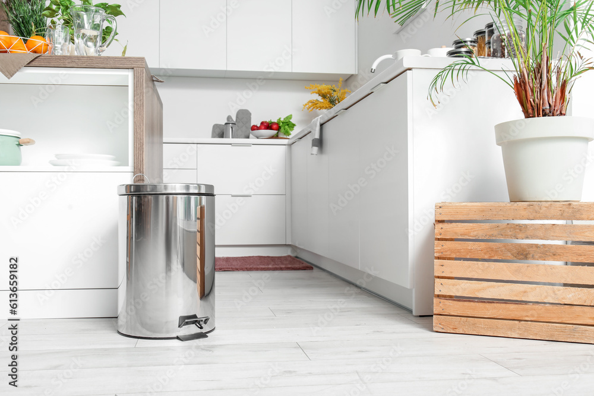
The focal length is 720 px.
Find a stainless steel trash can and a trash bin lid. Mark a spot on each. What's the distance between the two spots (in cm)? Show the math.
Stainless steel trash can: at (166, 261), depth ≈ 206.5 cm
Trash bin lid: at (165, 189), depth ≈ 206.6 cm
Difference in the image plane ≈ 20.9 cm
Depth difference = 206.6 − 206.5 = 0.1 cm
Total distance = √(difference in the image plane² + depth difference²) = √(20.9² + 0.1²) = 20.9 cm
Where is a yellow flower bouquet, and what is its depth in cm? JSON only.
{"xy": [325, 96], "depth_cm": 443.0}
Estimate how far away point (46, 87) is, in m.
2.500
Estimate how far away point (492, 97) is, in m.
2.328
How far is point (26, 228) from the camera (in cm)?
231.2
